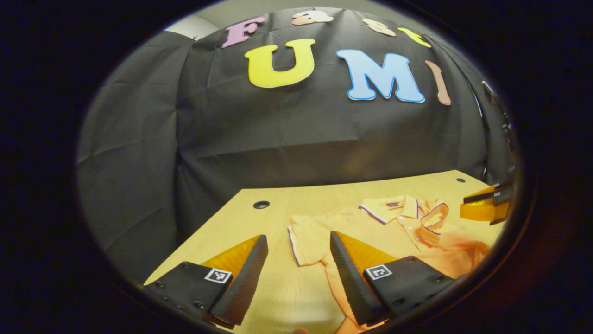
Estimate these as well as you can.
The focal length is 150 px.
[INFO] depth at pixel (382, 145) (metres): 0.53
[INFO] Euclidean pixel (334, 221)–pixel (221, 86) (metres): 0.79
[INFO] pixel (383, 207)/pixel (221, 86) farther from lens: pixel (221, 86)
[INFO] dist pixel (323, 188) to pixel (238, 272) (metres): 0.53
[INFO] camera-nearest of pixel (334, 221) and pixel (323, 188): pixel (334, 221)
